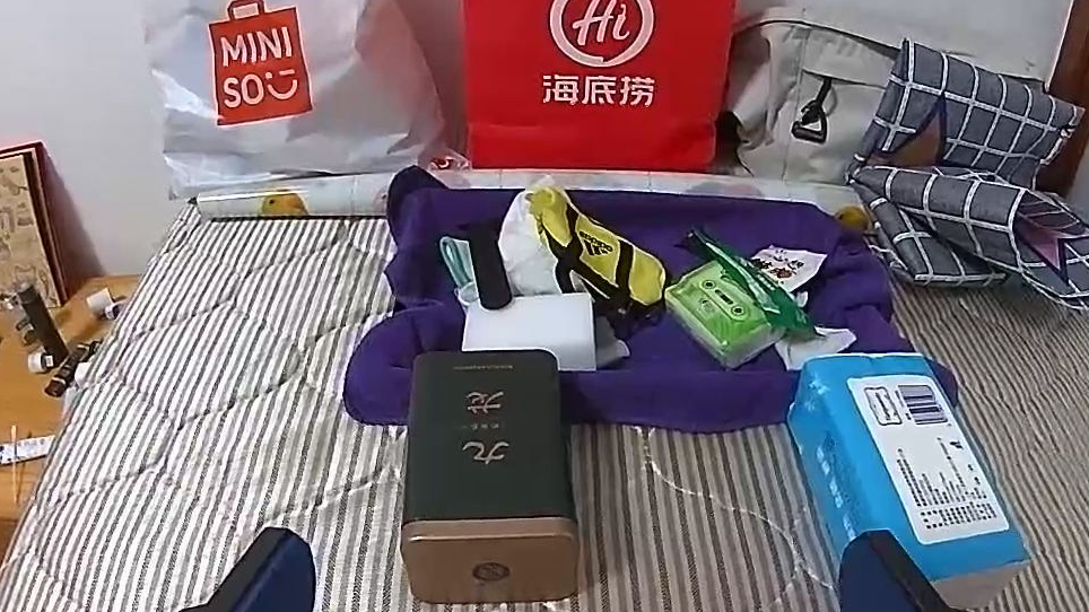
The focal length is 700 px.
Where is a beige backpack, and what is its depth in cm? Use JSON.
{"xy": [799, 81], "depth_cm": 59.0}
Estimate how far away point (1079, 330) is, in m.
0.54
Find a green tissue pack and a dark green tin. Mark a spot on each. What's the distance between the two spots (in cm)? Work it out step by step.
Green tissue pack: pixel (720, 330), depth ≈ 44.6 cm
Dark green tin: pixel (490, 477), depth ≈ 31.5 cm
Difference across the image ≈ 15.0 cm
Depth difference = 44.6 - 31.5 = 13.1 cm
Straight-line distance = √(difference across the image² + depth difference²) = √(15.0² + 13.1²) = 19.9 cm
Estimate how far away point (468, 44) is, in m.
0.54
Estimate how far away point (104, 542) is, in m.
0.33
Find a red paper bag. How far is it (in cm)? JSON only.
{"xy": [603, 14], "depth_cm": 52.5}
